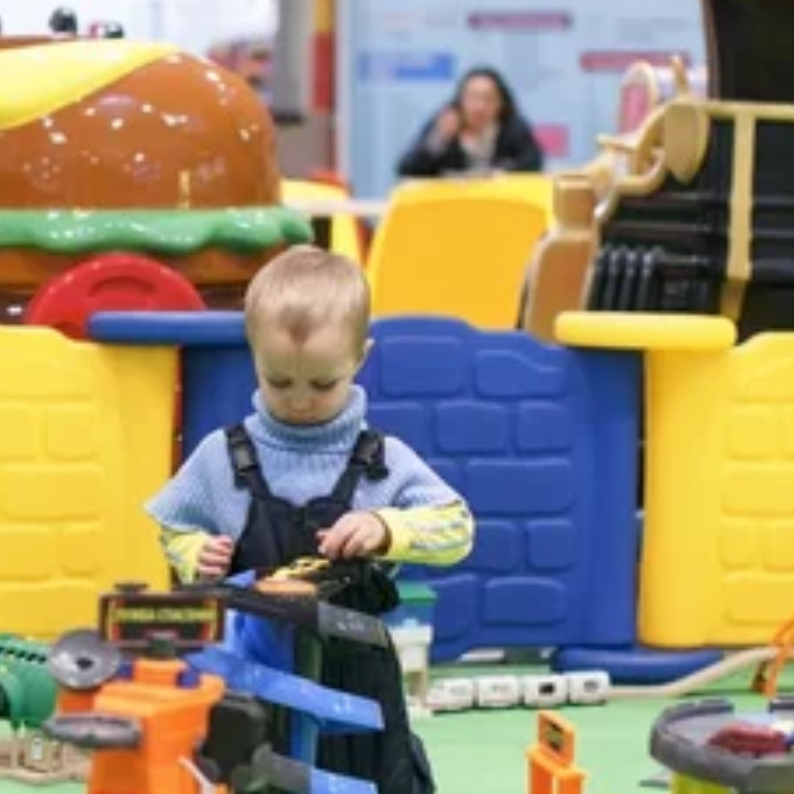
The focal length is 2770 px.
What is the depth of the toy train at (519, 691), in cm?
534.8
